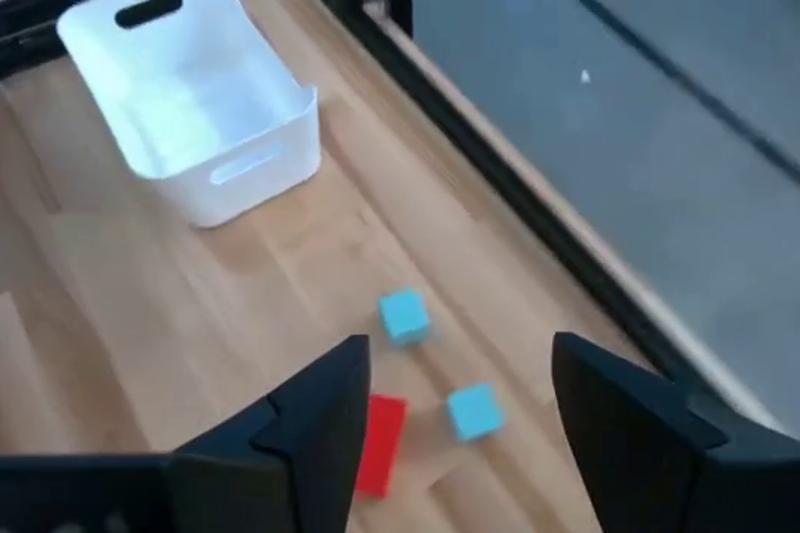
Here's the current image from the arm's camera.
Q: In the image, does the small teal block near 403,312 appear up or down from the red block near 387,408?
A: Up
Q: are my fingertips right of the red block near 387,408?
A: Yes
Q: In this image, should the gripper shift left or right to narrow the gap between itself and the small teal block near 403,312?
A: Left
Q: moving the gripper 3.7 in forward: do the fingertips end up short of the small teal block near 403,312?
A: Yes
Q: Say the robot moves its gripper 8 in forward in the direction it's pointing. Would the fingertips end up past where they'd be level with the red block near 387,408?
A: Yes
